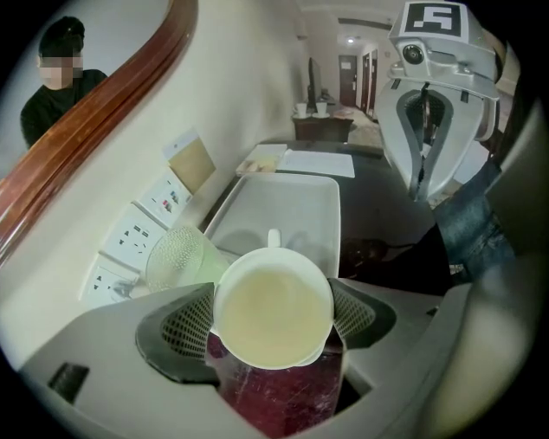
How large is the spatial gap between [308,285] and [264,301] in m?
0.035

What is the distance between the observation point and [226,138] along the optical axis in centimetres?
32.7

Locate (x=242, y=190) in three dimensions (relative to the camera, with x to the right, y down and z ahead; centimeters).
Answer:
(-7.6, -6.9, 30.3)

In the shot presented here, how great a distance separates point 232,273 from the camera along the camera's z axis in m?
0.087

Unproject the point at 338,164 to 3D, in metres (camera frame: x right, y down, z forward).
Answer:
(0.182, -0.155, 0.337)

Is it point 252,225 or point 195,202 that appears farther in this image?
point 195,202

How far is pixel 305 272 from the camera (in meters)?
0.087

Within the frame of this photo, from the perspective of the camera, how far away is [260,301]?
8.9cm

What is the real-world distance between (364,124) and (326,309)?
162.88 inches

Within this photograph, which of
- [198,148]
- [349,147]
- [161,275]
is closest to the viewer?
[161,275]

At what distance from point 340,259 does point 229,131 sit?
428mm

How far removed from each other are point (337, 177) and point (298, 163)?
12.3 cm

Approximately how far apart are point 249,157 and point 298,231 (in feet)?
1.039

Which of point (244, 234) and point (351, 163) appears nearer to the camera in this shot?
point (244, 234)

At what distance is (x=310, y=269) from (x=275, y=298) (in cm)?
3.4

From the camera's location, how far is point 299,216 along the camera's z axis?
238mm

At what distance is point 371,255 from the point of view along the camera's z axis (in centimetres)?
18.5

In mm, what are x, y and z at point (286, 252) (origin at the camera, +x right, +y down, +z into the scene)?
(8, 24, 92)

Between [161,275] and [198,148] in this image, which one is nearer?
[161,275]

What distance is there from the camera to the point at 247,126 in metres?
0.404

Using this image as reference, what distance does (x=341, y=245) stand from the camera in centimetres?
20.5

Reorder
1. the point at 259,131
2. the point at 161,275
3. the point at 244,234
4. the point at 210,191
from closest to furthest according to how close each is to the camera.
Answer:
the point at 161,275 < the point at 244,234 < the point at 210,191 < the point at 259,131

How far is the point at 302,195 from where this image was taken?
10.62 inches
